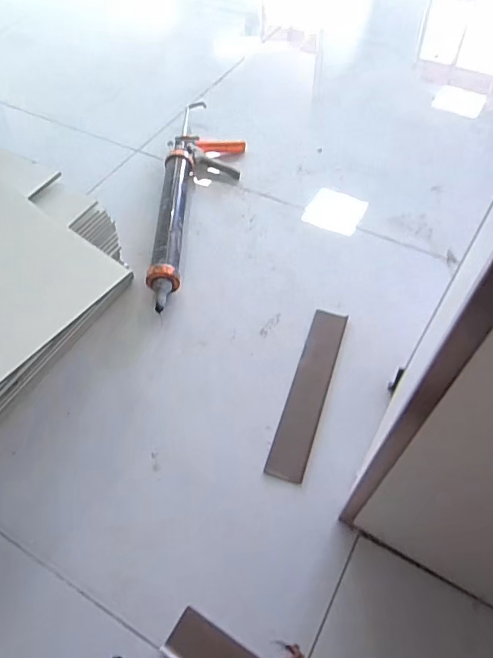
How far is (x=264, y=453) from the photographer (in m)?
0.713

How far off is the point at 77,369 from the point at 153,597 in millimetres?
376

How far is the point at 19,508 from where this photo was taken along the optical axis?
26.67 inches

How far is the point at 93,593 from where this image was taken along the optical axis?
601mm

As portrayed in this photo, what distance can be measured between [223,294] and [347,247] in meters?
0.281

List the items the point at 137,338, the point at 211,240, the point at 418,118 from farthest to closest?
1. the point at 418,118
2. the point at 211,240
3. the point at 137,338

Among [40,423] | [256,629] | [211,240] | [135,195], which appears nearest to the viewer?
[256,629]

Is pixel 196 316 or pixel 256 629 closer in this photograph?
pixel 256 629

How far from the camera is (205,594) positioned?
0.606 metres

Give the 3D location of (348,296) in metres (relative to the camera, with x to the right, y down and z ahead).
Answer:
(0.192, -0.061, 0.890)

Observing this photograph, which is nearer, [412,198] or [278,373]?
[278,373]

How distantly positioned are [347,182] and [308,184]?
91mm

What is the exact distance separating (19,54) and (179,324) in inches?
53.61

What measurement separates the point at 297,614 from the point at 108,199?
0.891m

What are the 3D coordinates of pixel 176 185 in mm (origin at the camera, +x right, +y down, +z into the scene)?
(-153, -314, 1039)

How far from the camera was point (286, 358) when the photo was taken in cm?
81.1

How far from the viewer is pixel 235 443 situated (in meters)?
0.724

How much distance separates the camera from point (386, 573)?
61.9 centimetres

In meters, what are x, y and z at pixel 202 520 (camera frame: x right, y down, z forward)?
(-0.062, 0.266, 0.658)

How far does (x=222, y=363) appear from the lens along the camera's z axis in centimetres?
80.8

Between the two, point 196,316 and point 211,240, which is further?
point 211,240

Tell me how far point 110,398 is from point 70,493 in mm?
155

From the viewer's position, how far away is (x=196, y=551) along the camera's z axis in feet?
2.079
